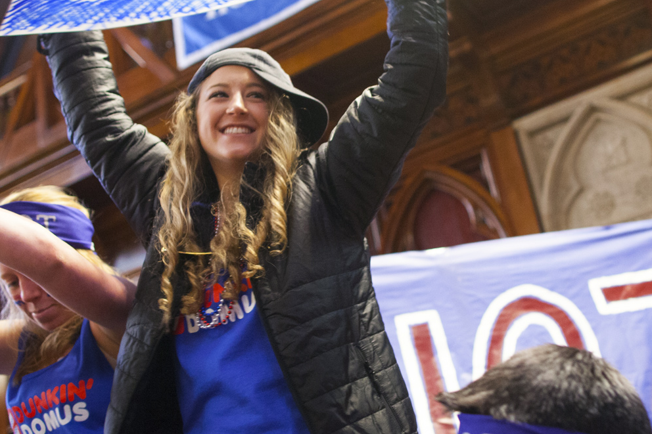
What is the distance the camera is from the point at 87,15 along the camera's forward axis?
1.61 metres

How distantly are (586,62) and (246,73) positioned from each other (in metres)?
3.06

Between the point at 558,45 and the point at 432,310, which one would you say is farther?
the point at 558,45

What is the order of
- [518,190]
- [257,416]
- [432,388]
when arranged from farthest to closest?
1. [518,190]
2. [432,388]
3. [257,416]

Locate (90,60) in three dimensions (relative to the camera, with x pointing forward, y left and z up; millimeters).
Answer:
(1677, 498, 336)

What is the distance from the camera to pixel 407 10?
134 centimetres

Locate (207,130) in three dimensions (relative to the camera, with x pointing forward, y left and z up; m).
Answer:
(1.49, 0.22, 0.17)

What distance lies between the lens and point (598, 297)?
8.44ft

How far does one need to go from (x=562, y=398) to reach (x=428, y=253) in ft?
5.49

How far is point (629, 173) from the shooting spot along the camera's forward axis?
3.76m

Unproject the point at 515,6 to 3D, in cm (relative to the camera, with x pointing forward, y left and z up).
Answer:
(419, -109, 121)

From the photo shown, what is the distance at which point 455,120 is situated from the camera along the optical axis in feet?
14.3

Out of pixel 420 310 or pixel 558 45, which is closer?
pixel 420 310

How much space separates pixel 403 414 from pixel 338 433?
128 millimetres

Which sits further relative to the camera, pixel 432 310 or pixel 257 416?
pixel 432 310

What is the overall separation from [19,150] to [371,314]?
4697 mm

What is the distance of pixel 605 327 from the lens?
8.30 ft

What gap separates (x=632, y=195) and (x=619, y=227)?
117cm

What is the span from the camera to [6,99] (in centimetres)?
588

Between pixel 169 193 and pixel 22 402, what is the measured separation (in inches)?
24.1

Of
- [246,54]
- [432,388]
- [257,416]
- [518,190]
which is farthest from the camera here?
[518,190]

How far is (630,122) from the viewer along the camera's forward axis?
3835 millimetres

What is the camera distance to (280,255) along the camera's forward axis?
51.3 inches
